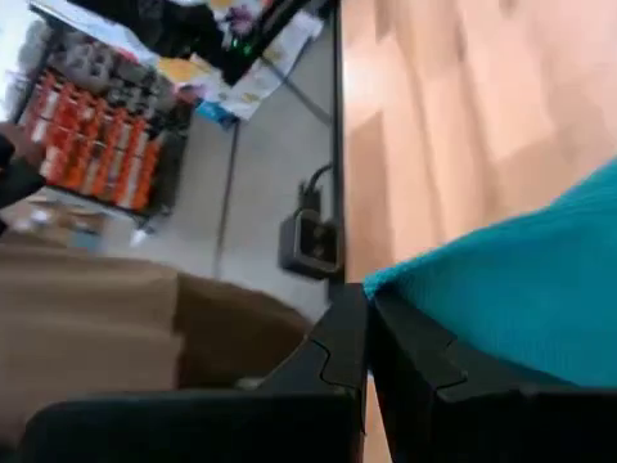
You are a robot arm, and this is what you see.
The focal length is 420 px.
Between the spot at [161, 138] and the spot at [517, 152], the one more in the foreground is the spot at [517, 152].
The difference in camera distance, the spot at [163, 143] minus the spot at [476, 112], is 3.25 m.
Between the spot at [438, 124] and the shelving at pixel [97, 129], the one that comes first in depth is the spot at [438, 124].
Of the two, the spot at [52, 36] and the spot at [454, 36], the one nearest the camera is the spot at [454, 36].
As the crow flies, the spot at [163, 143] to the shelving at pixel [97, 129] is 0.50 m.
